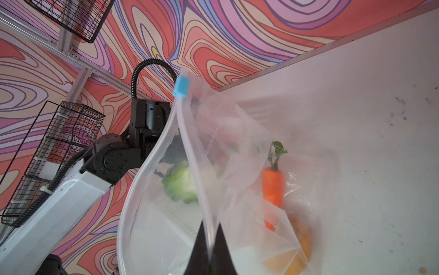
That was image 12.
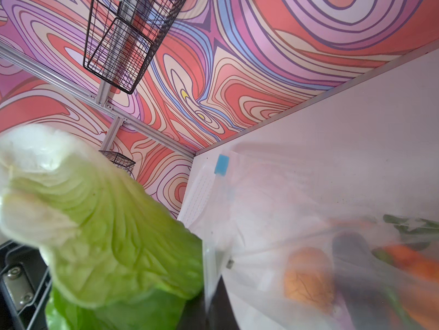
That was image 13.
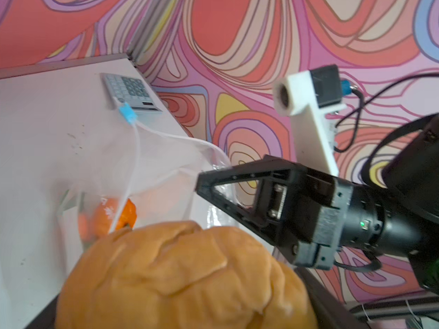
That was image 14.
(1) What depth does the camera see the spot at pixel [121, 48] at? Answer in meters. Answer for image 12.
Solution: Roughly 0.566 m from the viewpoint.
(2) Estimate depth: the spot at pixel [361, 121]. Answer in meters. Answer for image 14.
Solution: It's about 0.567 m away.
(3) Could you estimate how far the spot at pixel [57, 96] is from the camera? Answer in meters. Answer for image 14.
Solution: 0.466 m or so.
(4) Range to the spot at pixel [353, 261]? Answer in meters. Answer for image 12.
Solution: It's about 0.228 m away.
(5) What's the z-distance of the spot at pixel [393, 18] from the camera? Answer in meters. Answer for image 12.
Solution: Its depth is about 0.309 m.
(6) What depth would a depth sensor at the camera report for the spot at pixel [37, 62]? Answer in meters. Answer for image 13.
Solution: It's about 0.616 m away.
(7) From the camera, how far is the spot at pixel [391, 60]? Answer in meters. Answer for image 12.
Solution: I'd say 0.282 m.
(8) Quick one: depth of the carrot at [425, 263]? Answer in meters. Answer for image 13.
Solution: Around 0.251 m.
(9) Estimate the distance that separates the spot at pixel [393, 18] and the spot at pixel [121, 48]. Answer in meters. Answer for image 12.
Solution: It's about 0.749 m.
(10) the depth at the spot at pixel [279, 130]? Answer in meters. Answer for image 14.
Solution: Maybe 0.652 m.
